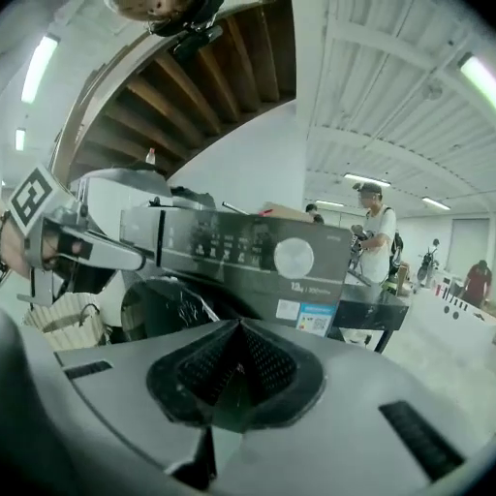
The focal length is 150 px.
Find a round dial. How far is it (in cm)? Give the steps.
Position in the image: (296, 257)
Edges: (294, 237), (294, 278)
Apparent size = 278 - 237 = 41 px
Real size ≈ 6.7 cm
Depth = focal length · real size / apparent size = 150 · 6.7 / 41 = 24.5 cm
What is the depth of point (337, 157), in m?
2.494
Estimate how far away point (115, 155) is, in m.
1.136
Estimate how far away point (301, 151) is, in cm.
155.7
